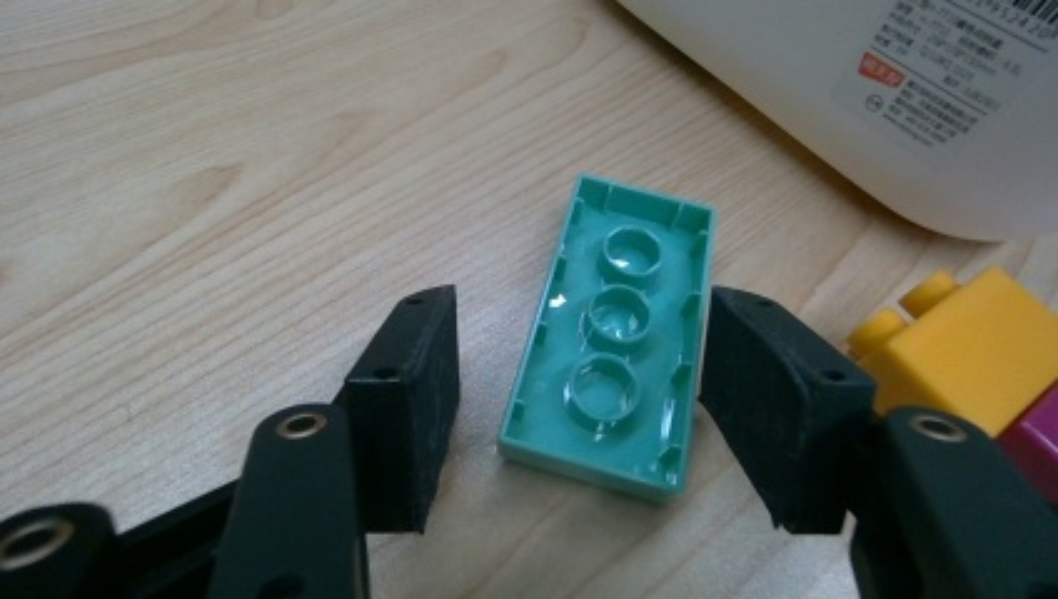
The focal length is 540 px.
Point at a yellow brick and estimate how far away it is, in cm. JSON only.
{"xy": [964, 360], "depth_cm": 8.6}
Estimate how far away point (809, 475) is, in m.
0.066
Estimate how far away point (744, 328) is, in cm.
7.9
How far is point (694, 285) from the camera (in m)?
0.113
